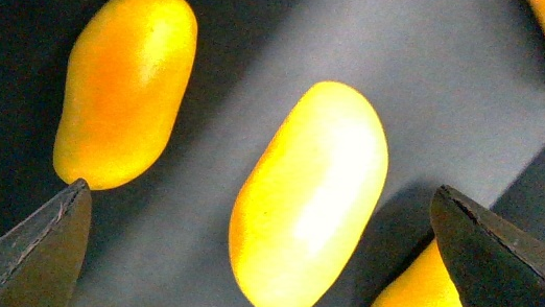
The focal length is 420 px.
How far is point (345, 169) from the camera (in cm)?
18.7
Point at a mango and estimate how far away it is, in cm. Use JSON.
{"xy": [308, 198], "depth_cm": 18.6}
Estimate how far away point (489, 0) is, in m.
0.214
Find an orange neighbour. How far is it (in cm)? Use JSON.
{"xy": [127, 89], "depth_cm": 20.5}
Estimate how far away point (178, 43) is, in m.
0.212
